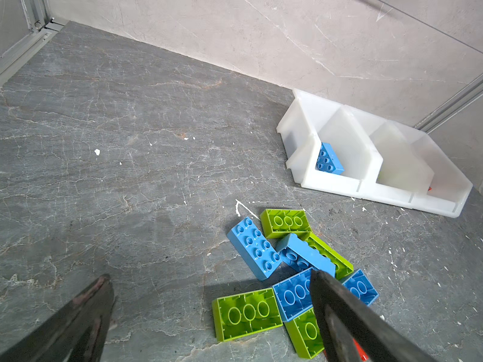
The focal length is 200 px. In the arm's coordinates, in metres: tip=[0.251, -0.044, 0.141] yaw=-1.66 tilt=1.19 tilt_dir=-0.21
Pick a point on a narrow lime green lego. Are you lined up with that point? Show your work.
Narrow lime green lego: at (246, 313)
Where the gripper would land if lowered vertically: (174, 323)
Gap right in the image ~ 0.070 m
Gap up in the image ~ 0.007 m
Image right, in the arm's axes = (cos(yaw), sin(yaw)) = (cos(-1.66), sin(-1.66)) = (-0.089, -0.996)
Image up, in the arm's axes = (-sin(yaw), cos(yaw)) = (0.996, -0.089)
Move = gap right * image right + gap up * image up = 0.070 * (-0.089, -0.996) + 0.007 * (0.996, -0.089) = (0.001, -0.070) m
Target = tip + move = (0.251, -0.044) + (0.001, -0.070) = (0.252, -0.114) m
Distance to move = sqrt(0.001**2 + (-0.070)**2) = 0.070 m
Lined up (within 0.02 m)? 0.070 >= 0.02, so no
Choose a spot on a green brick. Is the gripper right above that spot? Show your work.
Green brick: at (345, 269)
Where the gripper would land if lowered vertically: (174, 323)
Gap right in the image ~ 0.200 m
Gap up in the image ~ 0.051 m
Image right, in the arm's axes = (cos(yaw), sin(yaw)) = (cos(-1.66), sin(-1.66)) = (-0.089, -0.996)
Image up, in the arm's axes = (-sin(yaw), cos(yaw)) = (0.996, -0.089)
Move = gap right * image right + gap up * image up = 0.200 * (-0.089, -0.996) + 0.051 * (0.996, -0.089) = (0.033, -0.204) m
Target = tip + move = (0.251, -0.044) + (0.033, -0.204) = (0.284, -0.248) m
Distance to move = sqrt(0.033**2 + (-0.204)**2) = 0.207 m
Lined up (within 0.02 m)? 0.207 >= 0.02, so no
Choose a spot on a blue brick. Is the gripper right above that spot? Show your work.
Blue brick: at (254, 248)
Where the gripper would land if lowered vertically: (174, 323)
Gap right in the image ~ 0.084 m
Gap up in the image ~ 0.068 m
Image right, in the arm's axes = (cos(yaw), sin(yaw)) = (cos(-1.66), sin(-1.66)) = (-0.089, -0.996)
Image up, in the arm's axes = (-sin(yaw), cos(yaw)) = (0.996, -0.089)
Move = gap right * image right + gap up * image up = 0.084 * (-0.089, -0.996) + 0.068 * (0.996, -0.089) = (0.060, -0.090) m
Target = tip + move = (0.251, -0.044) + (0.060, -0.090) = (0.311, -0.134) m
Distance to move = sqrt(0.060**2 + (-0.090)**2) = 0.108 m
Lined up (within 0.02 m)? 0.108 >= 0.02, so no
